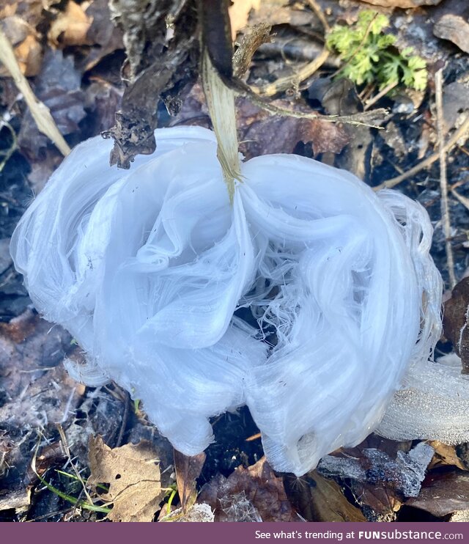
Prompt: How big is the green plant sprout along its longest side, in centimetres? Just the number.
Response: 3.5

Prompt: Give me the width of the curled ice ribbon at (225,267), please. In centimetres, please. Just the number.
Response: 11.4

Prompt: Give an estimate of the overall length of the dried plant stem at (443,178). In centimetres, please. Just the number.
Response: 6.7

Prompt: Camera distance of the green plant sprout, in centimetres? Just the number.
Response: 21.2

